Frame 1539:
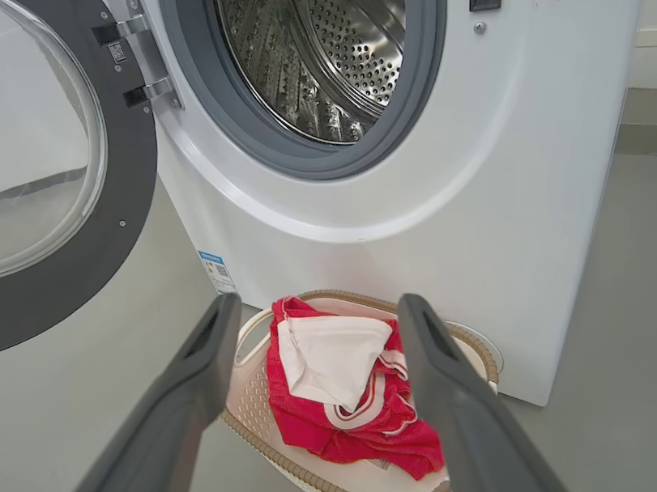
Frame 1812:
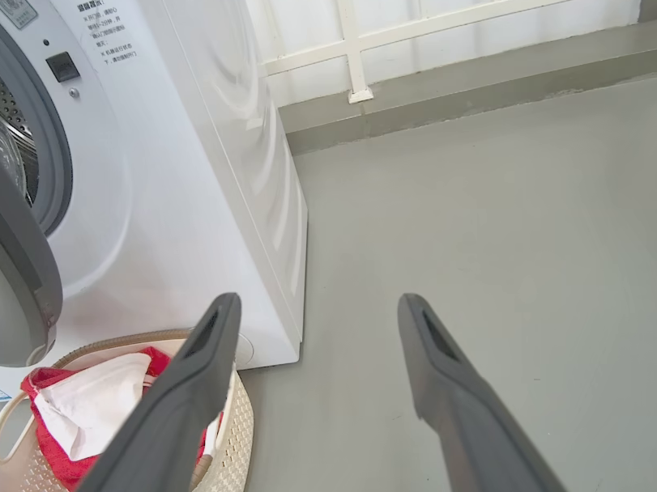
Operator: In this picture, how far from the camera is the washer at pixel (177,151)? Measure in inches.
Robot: It's roughly 15.2 inches from the lens.
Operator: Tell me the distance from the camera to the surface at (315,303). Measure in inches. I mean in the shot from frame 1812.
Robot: The camera is 28.6 inches from the surface at (315,303).
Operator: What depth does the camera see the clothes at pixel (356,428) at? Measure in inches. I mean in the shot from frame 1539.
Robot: Estimated at 19.0 inches.
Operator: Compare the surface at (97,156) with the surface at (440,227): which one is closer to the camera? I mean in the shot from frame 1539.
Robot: Closer: the surface at (440,227)
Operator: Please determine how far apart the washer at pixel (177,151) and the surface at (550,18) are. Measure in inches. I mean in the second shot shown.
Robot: They're about 53.4 inches apart.
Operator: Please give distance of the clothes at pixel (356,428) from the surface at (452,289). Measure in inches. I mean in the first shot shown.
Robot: 8.1 inches
